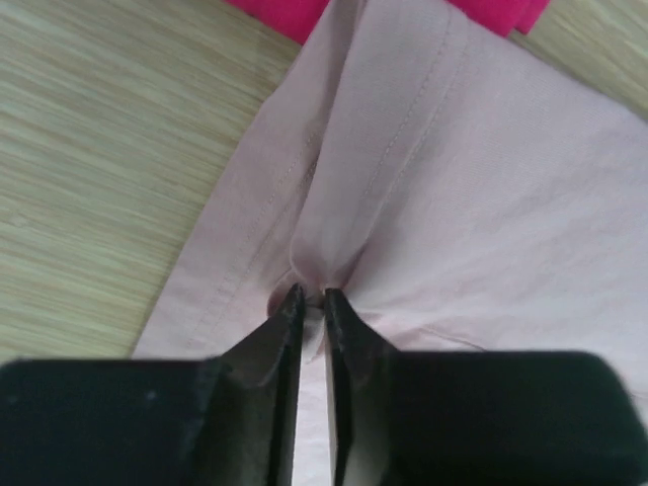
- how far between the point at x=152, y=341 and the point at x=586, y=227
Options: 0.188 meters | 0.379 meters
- 0.188 meters
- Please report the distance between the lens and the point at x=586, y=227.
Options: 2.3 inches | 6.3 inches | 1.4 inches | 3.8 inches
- 6.3 inches
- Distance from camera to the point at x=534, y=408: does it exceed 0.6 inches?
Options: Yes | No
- Yes
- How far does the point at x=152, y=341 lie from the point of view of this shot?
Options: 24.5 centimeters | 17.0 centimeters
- 17.0 centimeters
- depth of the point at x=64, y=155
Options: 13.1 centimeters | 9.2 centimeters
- 13.1 centimeters
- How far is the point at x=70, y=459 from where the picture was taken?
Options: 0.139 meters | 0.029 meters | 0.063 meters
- 0.029 meters
